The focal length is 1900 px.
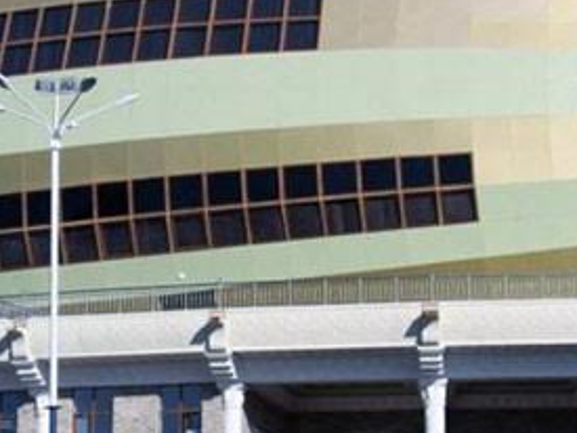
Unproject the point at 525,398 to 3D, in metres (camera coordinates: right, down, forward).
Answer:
(5.90, 4.51, 47.47)

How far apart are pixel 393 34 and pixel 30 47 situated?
1009cm

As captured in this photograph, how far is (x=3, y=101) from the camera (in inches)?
1972

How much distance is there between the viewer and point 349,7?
48.2 m

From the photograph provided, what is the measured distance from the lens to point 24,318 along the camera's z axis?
150 ft

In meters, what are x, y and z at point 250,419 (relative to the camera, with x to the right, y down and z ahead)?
(-0.91, 4.86, 45.75)

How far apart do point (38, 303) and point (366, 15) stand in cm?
1101

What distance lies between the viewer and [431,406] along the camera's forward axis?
4315 centimetres

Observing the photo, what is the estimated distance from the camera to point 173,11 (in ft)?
163

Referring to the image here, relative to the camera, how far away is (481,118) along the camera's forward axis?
46.0 metres

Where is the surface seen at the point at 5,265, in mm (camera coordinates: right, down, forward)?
(-7378, 1284, 49478)

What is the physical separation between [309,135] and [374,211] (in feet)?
8.19

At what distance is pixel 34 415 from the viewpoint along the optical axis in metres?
46.0

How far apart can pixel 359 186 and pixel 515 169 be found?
380cm

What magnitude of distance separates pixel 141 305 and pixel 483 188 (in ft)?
29.1

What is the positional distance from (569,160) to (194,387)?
34.2 ft

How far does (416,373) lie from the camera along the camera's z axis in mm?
43607

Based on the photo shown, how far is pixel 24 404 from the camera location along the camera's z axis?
46.4 meters
